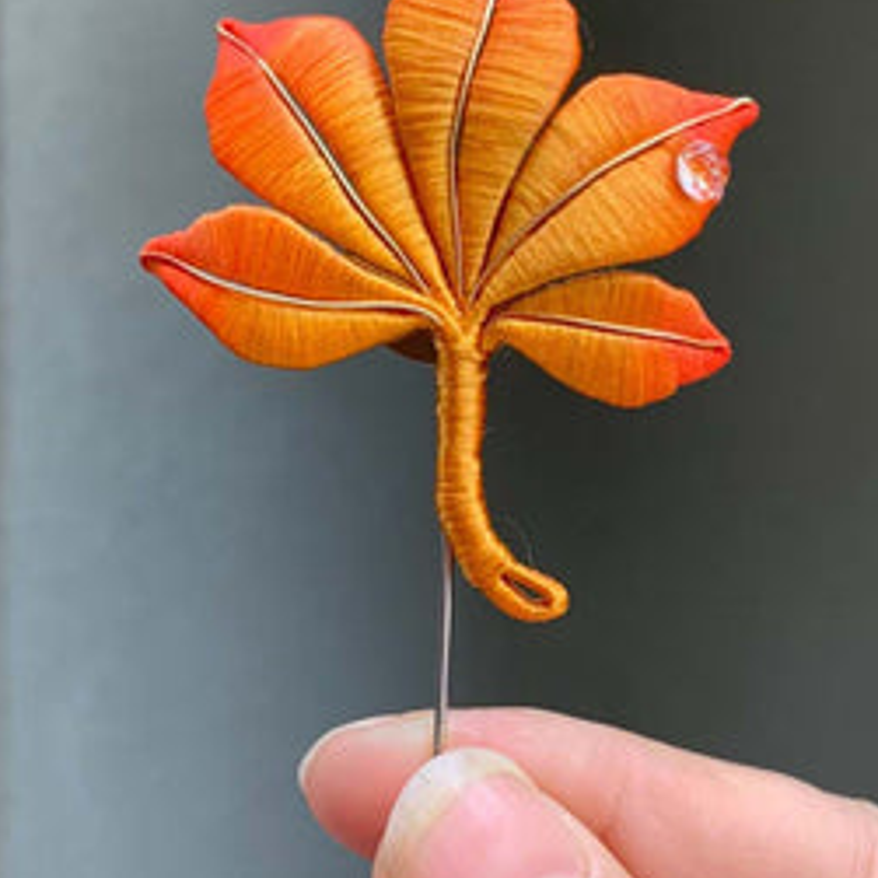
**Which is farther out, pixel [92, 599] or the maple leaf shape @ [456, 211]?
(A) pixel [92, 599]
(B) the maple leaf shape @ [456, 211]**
A

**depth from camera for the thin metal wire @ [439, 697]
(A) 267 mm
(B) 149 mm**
B

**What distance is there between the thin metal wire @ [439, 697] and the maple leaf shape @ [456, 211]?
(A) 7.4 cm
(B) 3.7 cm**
B

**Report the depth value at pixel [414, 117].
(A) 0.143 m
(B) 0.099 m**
A

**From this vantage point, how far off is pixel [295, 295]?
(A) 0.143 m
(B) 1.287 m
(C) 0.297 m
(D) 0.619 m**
A

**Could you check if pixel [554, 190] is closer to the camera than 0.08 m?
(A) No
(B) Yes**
A

